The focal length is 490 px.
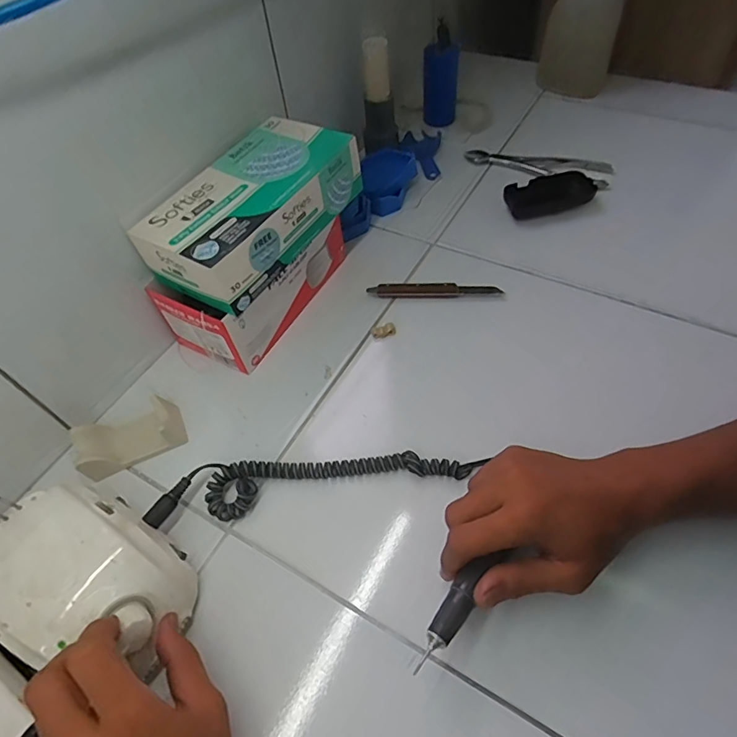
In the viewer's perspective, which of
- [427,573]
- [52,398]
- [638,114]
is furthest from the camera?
[638,114]

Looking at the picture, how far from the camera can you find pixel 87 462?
43.1 centimetres

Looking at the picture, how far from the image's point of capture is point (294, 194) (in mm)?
439

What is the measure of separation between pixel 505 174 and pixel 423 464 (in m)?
0.46

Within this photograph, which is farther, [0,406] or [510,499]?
[0,406]

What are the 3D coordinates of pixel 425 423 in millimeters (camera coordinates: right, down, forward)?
(83, 82, 715)

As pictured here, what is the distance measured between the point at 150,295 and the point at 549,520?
0.41m

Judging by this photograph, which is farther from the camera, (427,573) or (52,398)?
(52,398)

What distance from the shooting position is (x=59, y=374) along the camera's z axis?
44.0 cm

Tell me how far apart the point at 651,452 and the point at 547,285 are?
0.788ft

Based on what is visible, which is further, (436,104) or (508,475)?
(436,104)

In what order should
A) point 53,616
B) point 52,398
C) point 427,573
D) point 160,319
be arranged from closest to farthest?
point 53,616, point 427,573, point 52,398, point 160,319

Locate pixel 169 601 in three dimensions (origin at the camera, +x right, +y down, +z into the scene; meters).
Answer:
(-0.144, 0.169, 0.352)

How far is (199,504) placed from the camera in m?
0.43

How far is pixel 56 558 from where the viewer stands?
33.2cm

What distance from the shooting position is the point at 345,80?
26.21 inches

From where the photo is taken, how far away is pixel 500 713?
32.9cm

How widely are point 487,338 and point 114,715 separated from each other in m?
0.51

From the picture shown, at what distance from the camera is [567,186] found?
60.9 cm

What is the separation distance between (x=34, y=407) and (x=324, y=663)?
1.069 ft

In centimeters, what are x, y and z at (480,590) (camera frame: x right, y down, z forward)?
(7.3, 14.6, 31.9)

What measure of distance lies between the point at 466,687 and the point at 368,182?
54.9 cm

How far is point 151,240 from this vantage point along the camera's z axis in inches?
16.51
